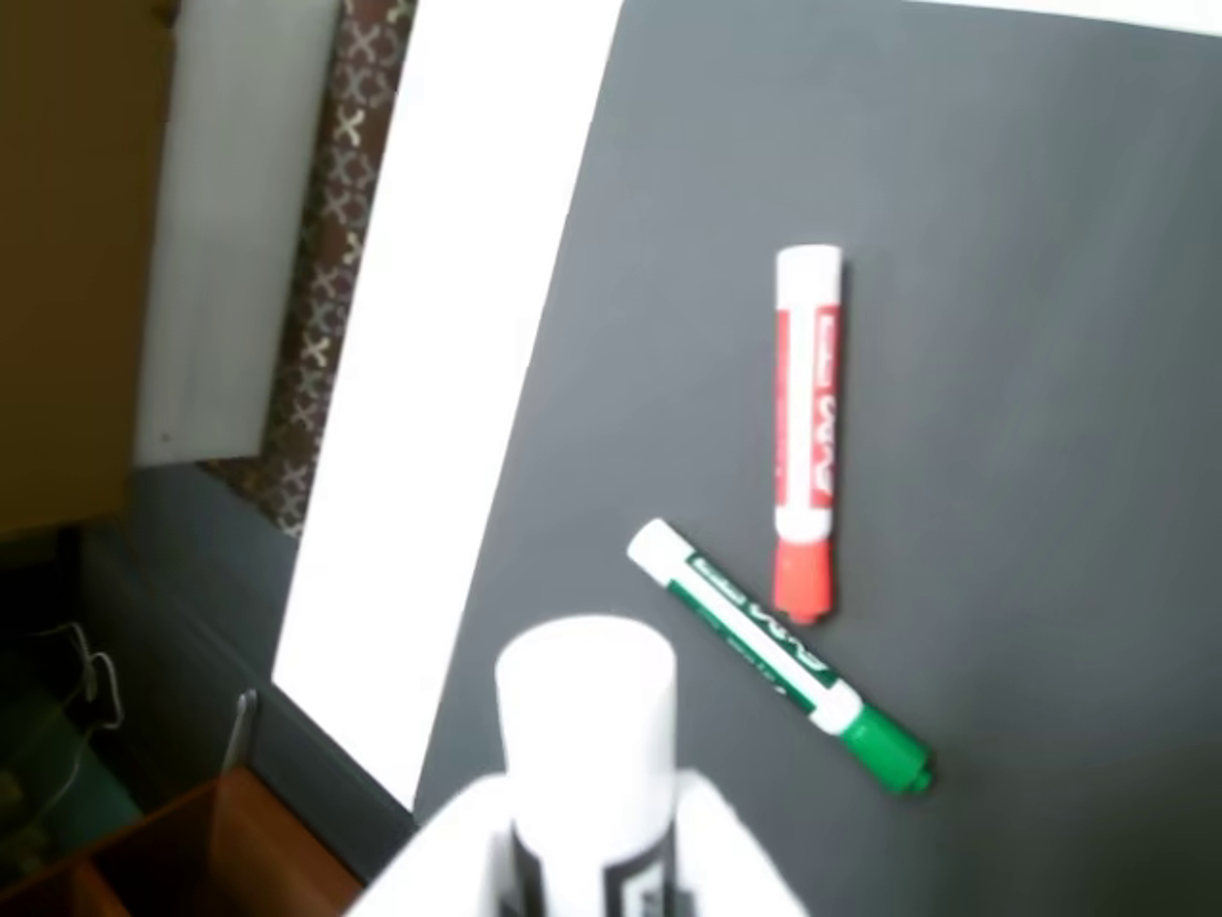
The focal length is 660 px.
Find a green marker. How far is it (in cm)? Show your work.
Position in the image: (892, 755)
Endpoints: (768, 677), (799, 641)
Apparent span = √((799 - 768)² + (677 - 641)²) = 48 px
Actual span ≈ 1.7 cm
Distance = focal length × actual span / apparent span = 660 × 1.7 / 48 = 23.4 cm
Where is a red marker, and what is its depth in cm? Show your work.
Position in the image: (808, 268)
Endpoints: (804, 623), (809, 245)
Apparent span = √((809 - 804)² + (623 - 245)²) = 378 px
Actual span ≈ 13.0 cm
Distance = focal length × actual span / apparent span = 660 × 13.0 / 378 = 22.7 cm
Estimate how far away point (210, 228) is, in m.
0.540
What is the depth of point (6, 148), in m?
0.407
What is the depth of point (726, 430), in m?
0.255
